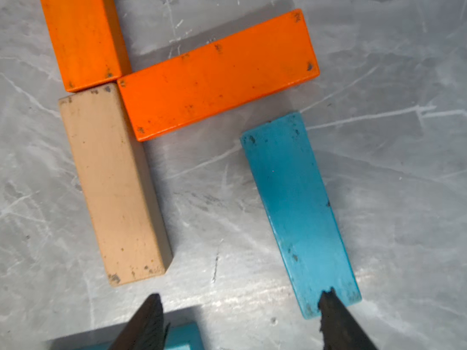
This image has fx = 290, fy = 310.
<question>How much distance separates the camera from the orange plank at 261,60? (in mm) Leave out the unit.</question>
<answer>131</answer>
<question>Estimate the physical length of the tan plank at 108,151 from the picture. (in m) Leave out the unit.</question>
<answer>0.089</answer>
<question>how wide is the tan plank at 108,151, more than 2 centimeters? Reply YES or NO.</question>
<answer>YES</answer>
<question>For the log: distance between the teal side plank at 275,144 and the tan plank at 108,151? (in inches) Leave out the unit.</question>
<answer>3.1</answer>
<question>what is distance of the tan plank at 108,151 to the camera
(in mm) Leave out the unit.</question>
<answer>137</answer>
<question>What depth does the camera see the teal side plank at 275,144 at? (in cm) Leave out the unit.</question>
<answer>13.4</answer>
